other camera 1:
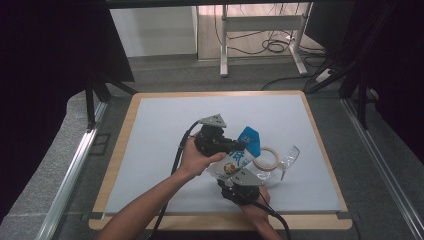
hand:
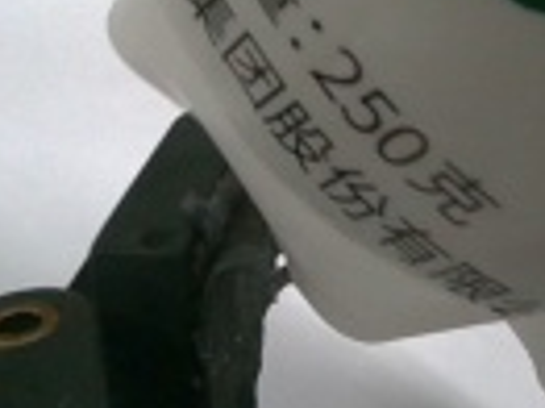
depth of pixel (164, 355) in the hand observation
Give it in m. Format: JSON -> {"value_m": 0.077}
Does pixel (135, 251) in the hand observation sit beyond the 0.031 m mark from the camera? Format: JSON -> {"value": true}
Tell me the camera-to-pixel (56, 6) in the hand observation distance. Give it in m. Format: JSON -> {"value_m": 0.206}
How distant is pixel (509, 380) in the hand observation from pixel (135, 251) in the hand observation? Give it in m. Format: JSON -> {"value_m": 0.083}
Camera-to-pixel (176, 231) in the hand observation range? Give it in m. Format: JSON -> {"value_m": 0.078}
